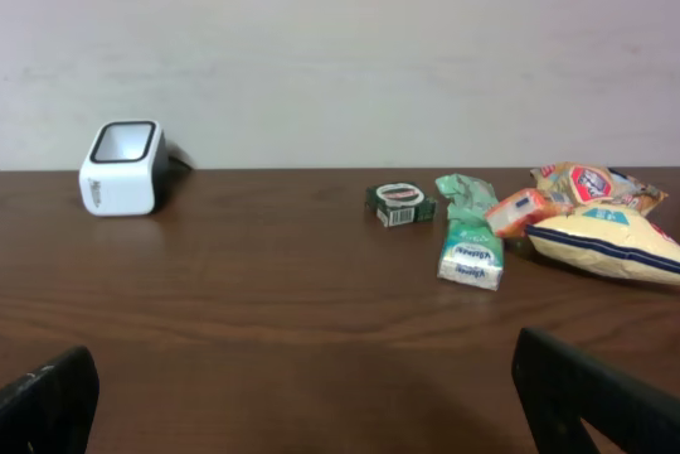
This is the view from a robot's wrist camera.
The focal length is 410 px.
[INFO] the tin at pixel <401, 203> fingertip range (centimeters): 38.8
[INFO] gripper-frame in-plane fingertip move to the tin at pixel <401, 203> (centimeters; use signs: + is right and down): (11.7, 9.7)
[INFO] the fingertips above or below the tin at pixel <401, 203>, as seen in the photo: below
